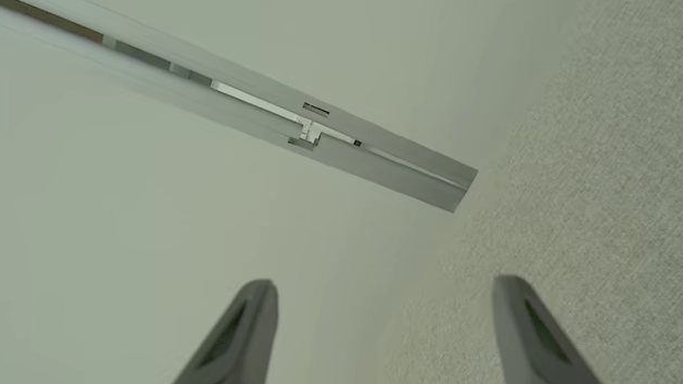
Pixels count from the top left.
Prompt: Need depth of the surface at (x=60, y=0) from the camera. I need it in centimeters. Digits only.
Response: 68.2

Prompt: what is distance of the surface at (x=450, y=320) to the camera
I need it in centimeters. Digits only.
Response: 36.9

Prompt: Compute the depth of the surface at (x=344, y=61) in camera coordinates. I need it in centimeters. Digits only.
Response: 69.8

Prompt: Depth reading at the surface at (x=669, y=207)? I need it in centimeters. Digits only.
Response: 21.8

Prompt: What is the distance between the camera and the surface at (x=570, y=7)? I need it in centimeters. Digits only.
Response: 65.8

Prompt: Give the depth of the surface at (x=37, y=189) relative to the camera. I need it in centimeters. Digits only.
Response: 78.9

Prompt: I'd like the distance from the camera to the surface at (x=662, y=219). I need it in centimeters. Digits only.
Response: 21.8

